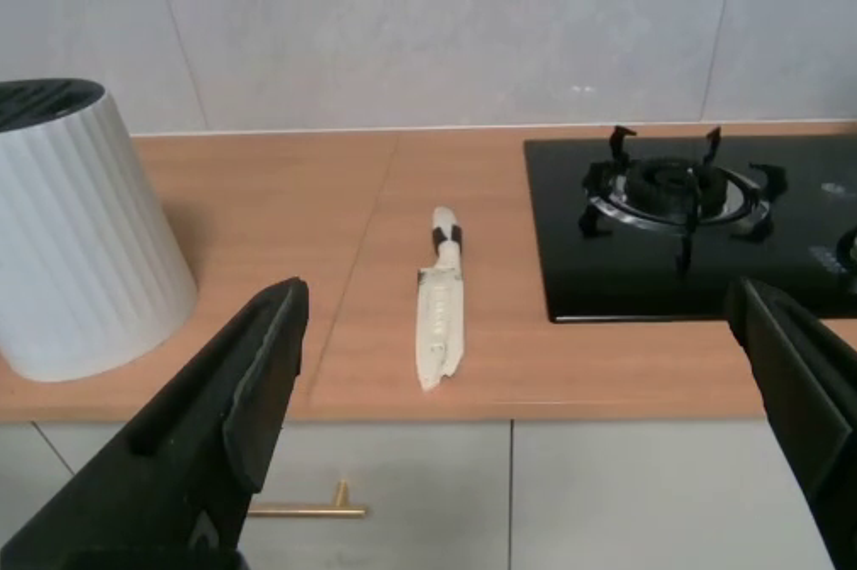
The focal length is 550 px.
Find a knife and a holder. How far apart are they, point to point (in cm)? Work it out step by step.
Knife: at (442, 318), depth ≈ 46.3 cm
Holder: at (50, 221), depth ≈ 38.5 cm
Difference in the image plane ≈ 27.9 cm
Depth difference = 46.3 - 38.5 = 7.8 cm
Total distance = sqrt(difference in the image plane^2 + depth difference^2) = sqrt(27.9^2 + 7.8^2) = 29.0 cm
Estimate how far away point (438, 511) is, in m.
0.577
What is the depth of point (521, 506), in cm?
57.2
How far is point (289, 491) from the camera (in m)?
0.539
